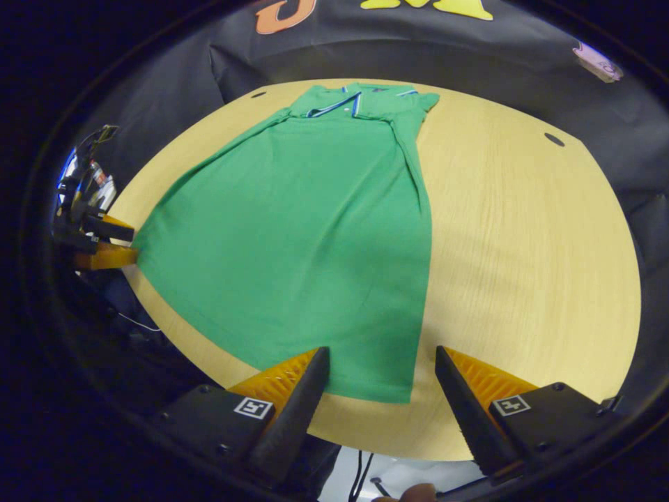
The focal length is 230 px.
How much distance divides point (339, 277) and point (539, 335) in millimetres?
181

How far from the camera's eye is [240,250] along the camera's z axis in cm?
19.8

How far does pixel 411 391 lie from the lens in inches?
4.74

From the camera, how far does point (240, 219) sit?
8.56 inches

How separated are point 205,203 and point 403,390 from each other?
0.299 meters

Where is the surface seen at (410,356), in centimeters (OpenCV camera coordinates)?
(4.9, 8.4, 13.3)

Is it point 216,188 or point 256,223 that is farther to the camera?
point 216,188

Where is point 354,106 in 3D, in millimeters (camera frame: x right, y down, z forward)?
(19, -291, 319)

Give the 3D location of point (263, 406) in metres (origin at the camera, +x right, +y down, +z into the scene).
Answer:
(-0.034, 0.071, 0.068)

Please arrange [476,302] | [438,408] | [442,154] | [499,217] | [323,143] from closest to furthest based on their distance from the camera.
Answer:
[438,408] < [476,302] < [499,217] < [442,154] < [323,143]

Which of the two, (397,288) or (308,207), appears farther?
(308,207)

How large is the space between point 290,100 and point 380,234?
1.565 ft

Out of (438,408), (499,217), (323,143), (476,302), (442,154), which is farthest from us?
(323,143)

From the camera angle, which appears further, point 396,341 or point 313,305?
point 313,305

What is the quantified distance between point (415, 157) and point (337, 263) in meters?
0.165

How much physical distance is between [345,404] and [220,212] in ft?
0.794

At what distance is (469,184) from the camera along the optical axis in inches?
7.91

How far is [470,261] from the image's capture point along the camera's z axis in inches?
6.26

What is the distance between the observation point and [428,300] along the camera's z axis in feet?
0.495

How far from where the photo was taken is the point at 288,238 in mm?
195

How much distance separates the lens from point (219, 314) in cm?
17.1

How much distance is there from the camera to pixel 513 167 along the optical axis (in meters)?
0.209

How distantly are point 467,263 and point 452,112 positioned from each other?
36.1 centimetres
